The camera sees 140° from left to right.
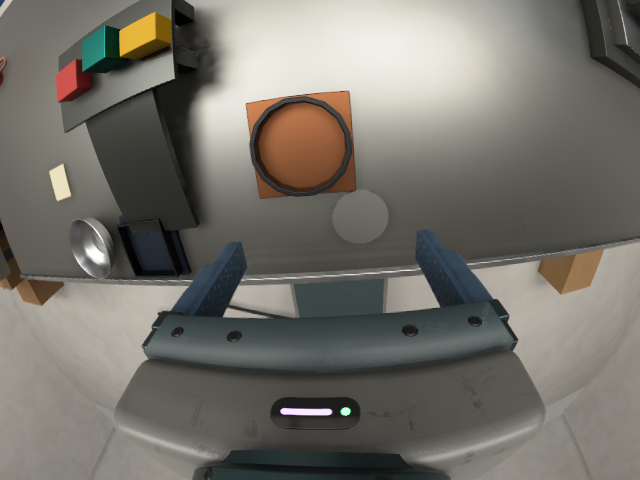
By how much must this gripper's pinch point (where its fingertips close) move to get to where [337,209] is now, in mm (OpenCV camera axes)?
(22, -54, 241)

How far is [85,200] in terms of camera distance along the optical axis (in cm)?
41.7

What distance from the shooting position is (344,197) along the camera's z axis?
1.299 ft

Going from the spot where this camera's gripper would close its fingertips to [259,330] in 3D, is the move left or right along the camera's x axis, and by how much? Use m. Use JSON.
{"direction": "left", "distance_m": 0.023}

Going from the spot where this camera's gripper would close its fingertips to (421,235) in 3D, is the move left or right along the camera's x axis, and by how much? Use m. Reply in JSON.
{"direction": "right", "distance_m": 0.055}

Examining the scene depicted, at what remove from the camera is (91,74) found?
230 millimetres

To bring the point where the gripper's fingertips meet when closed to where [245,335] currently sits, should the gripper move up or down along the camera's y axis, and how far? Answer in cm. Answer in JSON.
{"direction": "down", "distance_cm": 2.2}

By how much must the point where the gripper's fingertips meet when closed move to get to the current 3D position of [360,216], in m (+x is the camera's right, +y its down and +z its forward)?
(0.058, -0.043, 0.245)

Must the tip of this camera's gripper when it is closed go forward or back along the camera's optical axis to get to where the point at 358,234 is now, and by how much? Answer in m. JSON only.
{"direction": "forward", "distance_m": 0.259}

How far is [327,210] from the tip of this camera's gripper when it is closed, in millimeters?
257

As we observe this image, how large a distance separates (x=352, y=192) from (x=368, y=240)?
0.086 m

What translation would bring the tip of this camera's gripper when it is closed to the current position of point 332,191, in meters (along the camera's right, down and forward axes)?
(0.013, -0.079, 0.225)

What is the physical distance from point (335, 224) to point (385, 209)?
8.3cm

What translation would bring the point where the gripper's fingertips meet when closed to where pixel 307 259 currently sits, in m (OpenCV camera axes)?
(-0.027, 0.028, 0.292)

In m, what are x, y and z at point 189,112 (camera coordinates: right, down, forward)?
(-0.208, -0.203, 0.348)

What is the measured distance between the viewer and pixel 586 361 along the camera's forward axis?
1971 mm

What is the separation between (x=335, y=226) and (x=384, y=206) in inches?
3.31

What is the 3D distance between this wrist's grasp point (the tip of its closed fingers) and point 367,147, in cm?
25.8

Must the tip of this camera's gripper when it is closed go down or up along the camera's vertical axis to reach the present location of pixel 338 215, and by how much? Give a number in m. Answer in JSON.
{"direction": "up", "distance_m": 0.045}

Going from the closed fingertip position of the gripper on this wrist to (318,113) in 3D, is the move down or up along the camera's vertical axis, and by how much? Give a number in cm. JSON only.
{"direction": "up", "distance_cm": 18.3}
